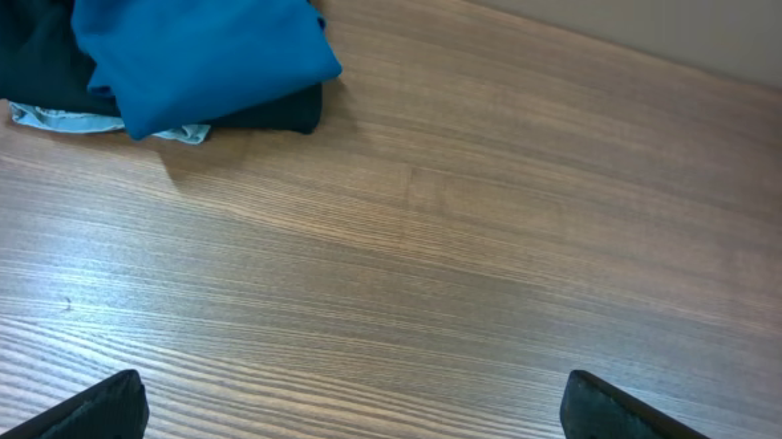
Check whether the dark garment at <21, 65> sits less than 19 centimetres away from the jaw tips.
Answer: no
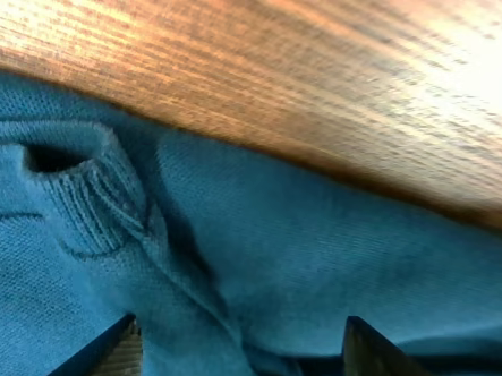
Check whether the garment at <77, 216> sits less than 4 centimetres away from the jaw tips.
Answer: no
